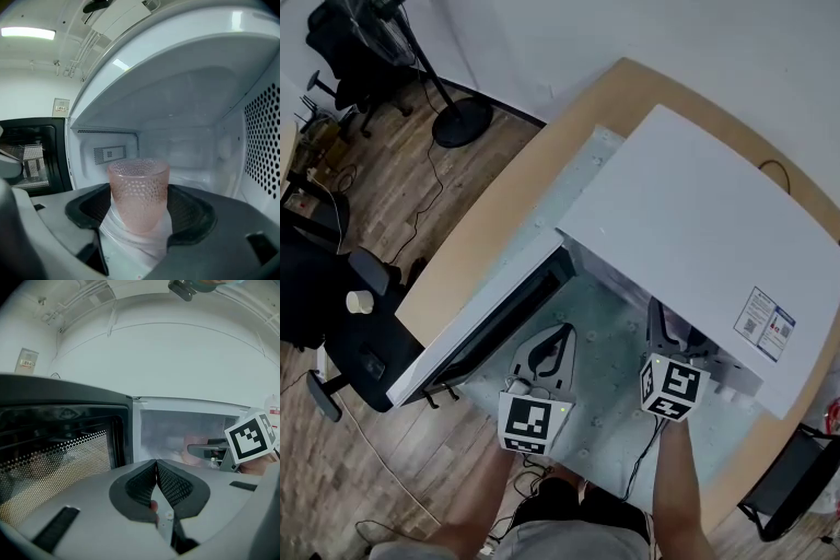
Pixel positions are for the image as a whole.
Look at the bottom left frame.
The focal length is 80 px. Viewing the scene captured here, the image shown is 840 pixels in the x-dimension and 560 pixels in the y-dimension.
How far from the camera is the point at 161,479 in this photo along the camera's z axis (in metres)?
0.085

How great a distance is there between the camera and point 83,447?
3.99 inches

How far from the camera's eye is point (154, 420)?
442 mm

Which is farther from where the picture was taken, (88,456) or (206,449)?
(206,449)

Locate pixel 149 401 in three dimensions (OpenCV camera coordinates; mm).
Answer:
(21, -43, 184)

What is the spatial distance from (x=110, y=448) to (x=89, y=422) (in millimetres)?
67

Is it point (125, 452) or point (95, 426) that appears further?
point (125, 452)

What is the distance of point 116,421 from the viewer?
5.83 inches

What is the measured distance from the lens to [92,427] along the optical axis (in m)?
0.112

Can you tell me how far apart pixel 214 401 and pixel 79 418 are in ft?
0.806

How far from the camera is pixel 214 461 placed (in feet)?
0.401

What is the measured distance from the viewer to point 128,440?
0.178m

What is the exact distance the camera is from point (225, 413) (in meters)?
0.137

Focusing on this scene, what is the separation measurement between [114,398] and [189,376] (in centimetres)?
23.9

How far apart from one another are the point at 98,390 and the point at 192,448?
0.728ft

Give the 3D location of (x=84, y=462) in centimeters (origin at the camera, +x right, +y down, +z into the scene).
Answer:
(-8.0, 6.0, 10.2)
